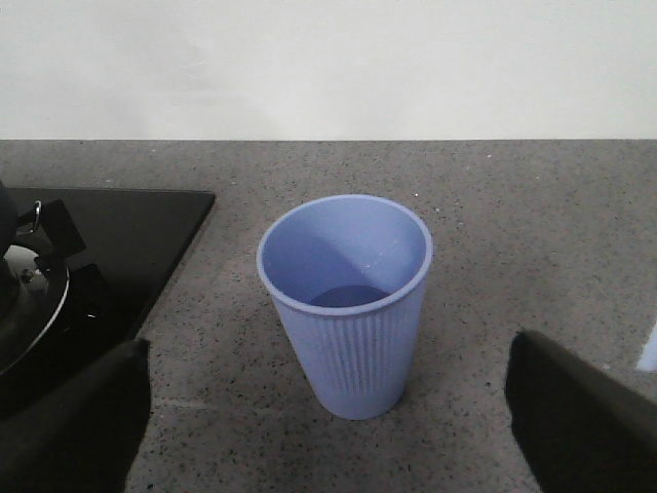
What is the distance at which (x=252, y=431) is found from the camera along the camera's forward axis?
0.284 meters

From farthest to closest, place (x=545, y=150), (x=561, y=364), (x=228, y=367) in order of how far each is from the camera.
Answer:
(x=545, y=150) → (x=228, y=367) → (x=561, y=364)

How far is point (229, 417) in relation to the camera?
292 millimetres

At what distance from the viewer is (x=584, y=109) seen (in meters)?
0.466

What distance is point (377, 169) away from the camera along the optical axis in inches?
18.54

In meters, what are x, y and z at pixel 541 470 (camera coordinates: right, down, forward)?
(0.038, 0.043, 0.093)

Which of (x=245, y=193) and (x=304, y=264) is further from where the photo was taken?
(x=245, y=193)

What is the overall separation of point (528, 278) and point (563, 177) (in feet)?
0.427

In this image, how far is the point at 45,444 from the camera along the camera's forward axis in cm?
6.8

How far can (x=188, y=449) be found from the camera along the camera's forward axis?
0.280 metres

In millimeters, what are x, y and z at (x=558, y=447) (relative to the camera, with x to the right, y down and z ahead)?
(39, 36, 88)

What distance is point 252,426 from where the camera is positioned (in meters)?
0.286

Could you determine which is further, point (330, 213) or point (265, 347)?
point (265, 347)

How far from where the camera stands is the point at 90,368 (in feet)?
0.289

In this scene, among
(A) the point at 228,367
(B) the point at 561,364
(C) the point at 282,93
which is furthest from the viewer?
(C) the point at 282,93

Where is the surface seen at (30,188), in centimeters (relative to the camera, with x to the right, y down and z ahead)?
(-29.8, -4.7, 50.1)

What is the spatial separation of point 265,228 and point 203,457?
196 millimetres

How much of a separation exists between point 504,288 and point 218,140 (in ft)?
1.137

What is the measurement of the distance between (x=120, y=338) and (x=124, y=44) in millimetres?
304

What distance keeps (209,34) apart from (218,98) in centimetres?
6.5

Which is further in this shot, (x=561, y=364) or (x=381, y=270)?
(x=381, y=270)

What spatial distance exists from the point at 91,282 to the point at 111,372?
33.0 centimetres

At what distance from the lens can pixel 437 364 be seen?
30.5 cm
